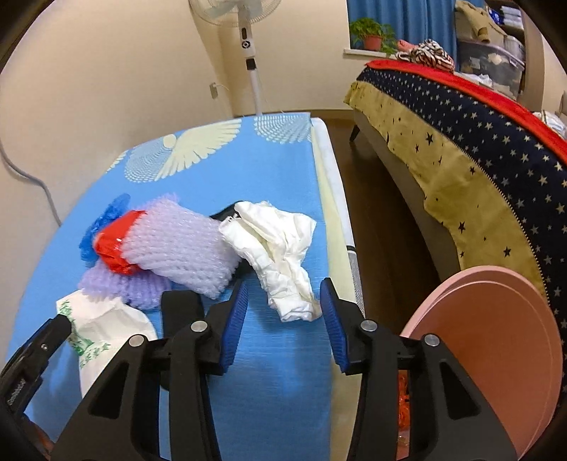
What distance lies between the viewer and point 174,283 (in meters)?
0.147

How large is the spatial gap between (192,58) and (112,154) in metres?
0.661

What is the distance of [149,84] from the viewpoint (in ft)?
1.534

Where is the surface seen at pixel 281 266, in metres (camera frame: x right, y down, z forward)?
(-0.001, 0.019, 0.121)

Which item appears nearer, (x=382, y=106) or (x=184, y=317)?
(x=184, y=317)

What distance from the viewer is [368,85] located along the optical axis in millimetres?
642

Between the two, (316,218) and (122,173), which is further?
(122,173)

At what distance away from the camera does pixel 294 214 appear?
0.460ft

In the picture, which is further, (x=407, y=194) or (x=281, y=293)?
(x=407, y=194)

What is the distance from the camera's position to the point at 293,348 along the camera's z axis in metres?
0.114

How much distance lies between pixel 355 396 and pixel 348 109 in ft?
4.995

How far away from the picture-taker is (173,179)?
28.1 centimetres

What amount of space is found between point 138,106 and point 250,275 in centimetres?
62.8

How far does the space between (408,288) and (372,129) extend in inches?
21.65

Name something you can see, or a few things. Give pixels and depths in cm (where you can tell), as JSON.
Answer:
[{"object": "star-pattern bedspread", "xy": [478, 149]}, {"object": "crumpled white tissue", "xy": [279, 255], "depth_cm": 12.3}]

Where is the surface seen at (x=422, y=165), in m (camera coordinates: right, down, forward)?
(0.296, -0.143, 0.379)

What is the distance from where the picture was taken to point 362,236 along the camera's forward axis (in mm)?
674

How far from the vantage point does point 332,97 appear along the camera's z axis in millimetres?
1189
